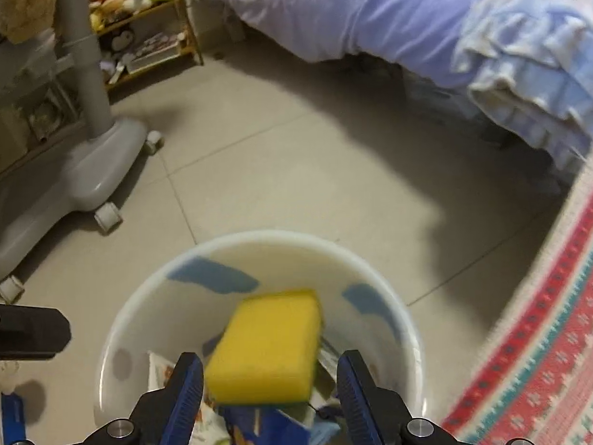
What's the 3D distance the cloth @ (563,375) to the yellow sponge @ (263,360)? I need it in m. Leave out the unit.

0.166

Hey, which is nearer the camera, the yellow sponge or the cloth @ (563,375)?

cloth

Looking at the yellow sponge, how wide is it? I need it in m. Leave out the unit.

0.064

